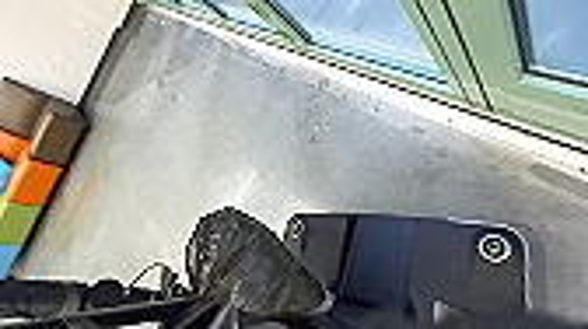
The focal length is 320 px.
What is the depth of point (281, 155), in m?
1.420
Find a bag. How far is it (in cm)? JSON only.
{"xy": [250, 264], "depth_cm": 64.2}
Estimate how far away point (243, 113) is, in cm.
169.3
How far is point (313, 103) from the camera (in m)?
1.390
